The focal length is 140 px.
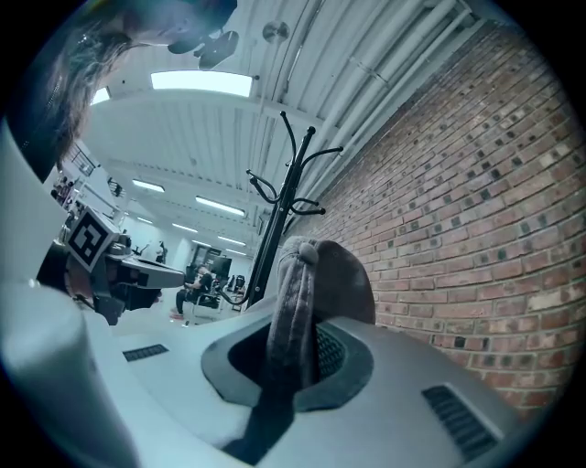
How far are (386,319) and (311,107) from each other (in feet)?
6.860

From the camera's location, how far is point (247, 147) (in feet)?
6.262

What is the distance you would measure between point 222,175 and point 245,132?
49.83 inches

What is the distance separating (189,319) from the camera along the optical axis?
223.3 cm

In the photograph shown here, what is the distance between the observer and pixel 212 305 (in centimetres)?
250.9

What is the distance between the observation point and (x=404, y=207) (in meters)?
0.686

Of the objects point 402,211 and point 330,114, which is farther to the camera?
point 330,114

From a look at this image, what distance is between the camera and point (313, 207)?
2.253m

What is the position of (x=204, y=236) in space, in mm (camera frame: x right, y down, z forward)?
(-2717, 42, 3792)

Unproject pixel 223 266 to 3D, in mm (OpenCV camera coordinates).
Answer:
(-1986, 897, 3632)

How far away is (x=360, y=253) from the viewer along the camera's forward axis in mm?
951

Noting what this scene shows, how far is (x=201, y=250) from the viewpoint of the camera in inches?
147.72

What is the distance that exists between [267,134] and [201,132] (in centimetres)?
110.6

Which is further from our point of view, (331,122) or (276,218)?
(331,122)

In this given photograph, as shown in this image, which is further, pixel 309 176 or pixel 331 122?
pixel 309 176

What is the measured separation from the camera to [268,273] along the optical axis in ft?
1.266

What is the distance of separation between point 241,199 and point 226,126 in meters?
1.564

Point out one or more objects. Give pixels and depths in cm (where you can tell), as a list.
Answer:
- stand [274, 228]: 42.0 cm
- cap [311, 283]
